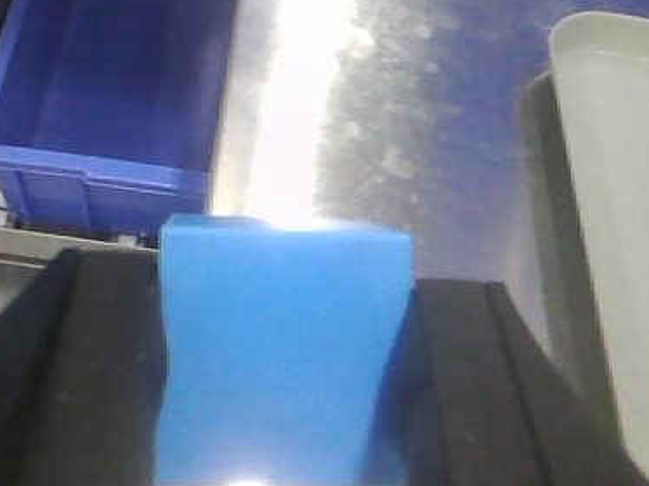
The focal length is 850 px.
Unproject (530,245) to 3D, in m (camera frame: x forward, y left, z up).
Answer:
(0.344, -0.079, 0.000)

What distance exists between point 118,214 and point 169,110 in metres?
0.185

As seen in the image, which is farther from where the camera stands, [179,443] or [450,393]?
[179,443]

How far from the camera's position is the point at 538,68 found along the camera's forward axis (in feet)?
1.325

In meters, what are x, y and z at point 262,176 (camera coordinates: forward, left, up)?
(0.338, 0.024, 0.026)

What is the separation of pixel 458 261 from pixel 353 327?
0.742 feet

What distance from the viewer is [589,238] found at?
336mm

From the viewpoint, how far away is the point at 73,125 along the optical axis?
0.954 metres

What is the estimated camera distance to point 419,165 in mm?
357

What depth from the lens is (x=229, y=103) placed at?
35.6cm

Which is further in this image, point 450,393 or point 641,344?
point 641,344

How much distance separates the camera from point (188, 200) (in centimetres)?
81.0

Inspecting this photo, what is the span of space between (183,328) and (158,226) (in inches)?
30.98

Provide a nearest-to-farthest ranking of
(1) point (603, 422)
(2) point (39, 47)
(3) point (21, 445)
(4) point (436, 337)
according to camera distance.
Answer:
(3) point (21, 445)
(4) point (436, 337)
(1) point (603, 422)
(2) point (39, 47)

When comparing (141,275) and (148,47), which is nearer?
(141,275)

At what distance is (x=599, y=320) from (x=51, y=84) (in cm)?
80.7

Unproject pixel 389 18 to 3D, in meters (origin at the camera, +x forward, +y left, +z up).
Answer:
(0.406, -0.031, 0.107)

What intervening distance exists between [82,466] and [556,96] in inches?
13.19

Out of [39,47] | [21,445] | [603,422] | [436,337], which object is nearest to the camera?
[21,445]

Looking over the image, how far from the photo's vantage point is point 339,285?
111 mm

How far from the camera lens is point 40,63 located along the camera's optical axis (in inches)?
36.56

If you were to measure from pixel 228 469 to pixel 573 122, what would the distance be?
0.984 ft

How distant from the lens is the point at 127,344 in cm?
9.4
